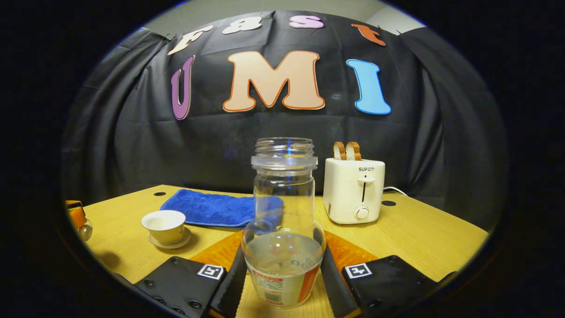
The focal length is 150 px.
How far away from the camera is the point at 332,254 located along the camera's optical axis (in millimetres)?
83

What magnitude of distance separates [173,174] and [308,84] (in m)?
0.700

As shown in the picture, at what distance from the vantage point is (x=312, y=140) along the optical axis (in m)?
0.488

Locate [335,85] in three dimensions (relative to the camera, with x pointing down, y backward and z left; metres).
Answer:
(-0.299, -0.455, -0.186)

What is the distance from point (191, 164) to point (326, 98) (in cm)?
59.7

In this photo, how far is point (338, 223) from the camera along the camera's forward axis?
295 mm

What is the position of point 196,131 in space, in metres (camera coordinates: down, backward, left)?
(-0.129, -0.525, 0.343)

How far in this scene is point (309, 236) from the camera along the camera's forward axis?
0.085 m

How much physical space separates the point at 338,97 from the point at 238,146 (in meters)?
0.401

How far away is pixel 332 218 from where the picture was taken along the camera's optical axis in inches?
11.97

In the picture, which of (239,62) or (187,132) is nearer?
(239,62)

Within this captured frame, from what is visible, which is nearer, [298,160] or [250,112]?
[298,160]

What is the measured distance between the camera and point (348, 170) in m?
0.280

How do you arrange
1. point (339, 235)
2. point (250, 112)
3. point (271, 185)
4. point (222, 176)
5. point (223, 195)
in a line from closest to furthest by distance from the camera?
point (271, 185) < point (339, 235) < point (223, 195) < point (250, 112) < point (222, 176)

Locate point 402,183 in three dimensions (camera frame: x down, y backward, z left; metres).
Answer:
(0.106, -0.457, -0.486)

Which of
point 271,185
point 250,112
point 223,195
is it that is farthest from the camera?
point 250,112

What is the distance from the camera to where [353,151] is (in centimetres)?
36.0

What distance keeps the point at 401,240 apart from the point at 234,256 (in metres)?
0.297

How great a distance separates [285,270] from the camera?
0.226ft

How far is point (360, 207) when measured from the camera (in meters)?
0.267

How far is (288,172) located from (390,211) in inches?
16.45

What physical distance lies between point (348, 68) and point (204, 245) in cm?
73.8

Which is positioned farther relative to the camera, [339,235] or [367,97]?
[367,97]
